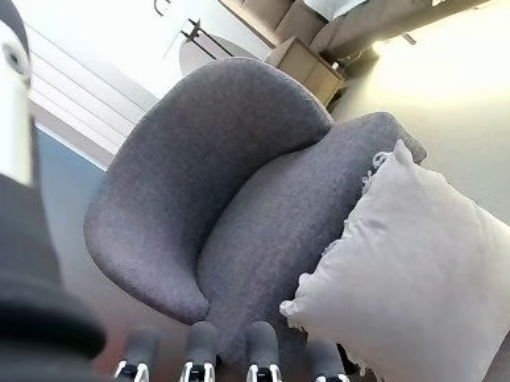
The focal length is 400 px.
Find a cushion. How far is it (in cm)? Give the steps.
Pixel: (423, 285)
Opposite edges: (368, 365), (472, 203)
Apparent size = √((472 - 368)² + (365 - 203)²) = 193 px
Real size ≈ 33.2 cm
Depth = focal length × real size / apparent size = 400 × 33.2 / 193 = 68.8 cm
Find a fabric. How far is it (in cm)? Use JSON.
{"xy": [315, 204], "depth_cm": 80.1}
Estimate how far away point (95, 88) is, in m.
2.005
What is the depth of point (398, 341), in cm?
70.0
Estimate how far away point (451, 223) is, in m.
0.681
